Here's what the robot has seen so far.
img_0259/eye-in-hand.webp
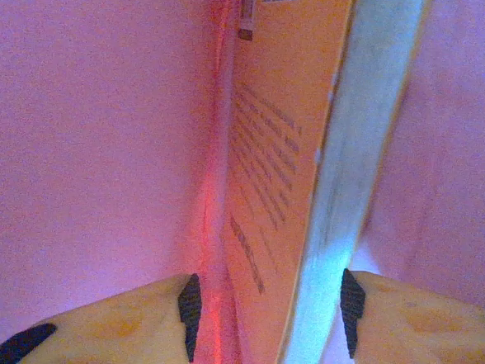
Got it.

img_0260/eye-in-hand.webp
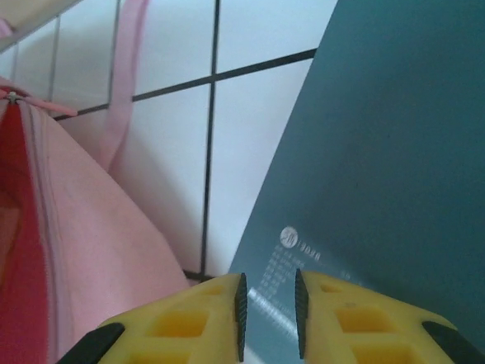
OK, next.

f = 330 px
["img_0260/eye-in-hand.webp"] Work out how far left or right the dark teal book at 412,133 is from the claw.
right by 0.043 m
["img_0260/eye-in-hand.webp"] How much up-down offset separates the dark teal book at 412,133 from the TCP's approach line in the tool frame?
up by 0.038 m
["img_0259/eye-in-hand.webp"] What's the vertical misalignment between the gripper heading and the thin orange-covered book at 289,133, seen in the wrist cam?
up by 0.037 m
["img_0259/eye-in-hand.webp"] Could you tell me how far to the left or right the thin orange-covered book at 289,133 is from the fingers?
right by 0.006 m
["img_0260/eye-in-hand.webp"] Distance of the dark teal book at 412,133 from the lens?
0.098 m
